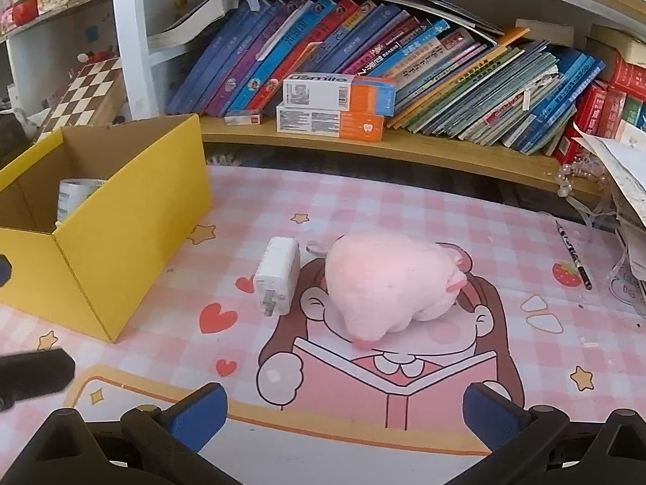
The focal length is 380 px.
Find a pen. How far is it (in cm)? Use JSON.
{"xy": [575, 258], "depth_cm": 38.9}
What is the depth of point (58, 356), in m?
0.110
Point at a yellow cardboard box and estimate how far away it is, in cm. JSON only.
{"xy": [82, 276], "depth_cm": 23.4}
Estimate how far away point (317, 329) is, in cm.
31.0
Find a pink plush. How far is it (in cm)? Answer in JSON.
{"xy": [385, 280], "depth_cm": 26.2}
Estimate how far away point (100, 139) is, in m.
0.377
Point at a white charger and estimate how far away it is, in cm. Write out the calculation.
Pixel: (278, 269)
Edges: (266, 315), (286, 237)
Apparent size = √((286 − 266)² + (315 − 237)²) = 81 px
Actual size ≈ 6.8 cm
Distance = focal length × actual size / apparent size = 380 × 6.8 / 81 = 31.9 cm
